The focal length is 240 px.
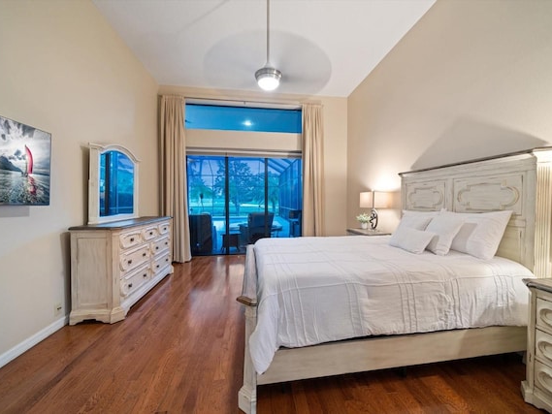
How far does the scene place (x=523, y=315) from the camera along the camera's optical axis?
5.02ft

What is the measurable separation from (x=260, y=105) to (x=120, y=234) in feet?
11.7

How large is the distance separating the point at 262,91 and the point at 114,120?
259 centimetres

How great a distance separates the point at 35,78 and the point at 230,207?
3.37m

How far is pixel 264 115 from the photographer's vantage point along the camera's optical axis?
16.4ft

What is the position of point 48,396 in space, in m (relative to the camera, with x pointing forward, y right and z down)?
(1.45, -1.37, 1.14)

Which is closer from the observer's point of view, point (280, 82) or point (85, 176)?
point (85, 176)

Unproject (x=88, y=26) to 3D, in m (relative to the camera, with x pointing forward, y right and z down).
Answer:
(2.60, -2.02, -1.95)

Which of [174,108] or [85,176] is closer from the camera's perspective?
[85,176]

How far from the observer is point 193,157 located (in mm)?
4870

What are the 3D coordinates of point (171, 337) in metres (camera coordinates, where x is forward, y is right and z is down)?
(2.04, -0.89, 1.12)

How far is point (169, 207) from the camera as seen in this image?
4.42 meters

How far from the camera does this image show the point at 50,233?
2.12 m

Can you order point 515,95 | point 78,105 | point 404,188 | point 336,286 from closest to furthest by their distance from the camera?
1. point 336,286
2. point 515,95
3. point 78,105
4. point 404,188

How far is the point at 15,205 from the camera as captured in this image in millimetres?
1729

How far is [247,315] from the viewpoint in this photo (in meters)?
1.33

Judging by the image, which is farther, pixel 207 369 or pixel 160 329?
pixel 160 329

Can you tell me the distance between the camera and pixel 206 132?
15.4 ft

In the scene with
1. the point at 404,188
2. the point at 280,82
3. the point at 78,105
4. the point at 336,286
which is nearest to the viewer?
the point at 336,286

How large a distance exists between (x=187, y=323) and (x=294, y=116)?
14.3 ft

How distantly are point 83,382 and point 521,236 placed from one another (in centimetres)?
323

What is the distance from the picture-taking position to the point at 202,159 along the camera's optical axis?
4.90m

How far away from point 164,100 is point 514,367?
559 centimetres
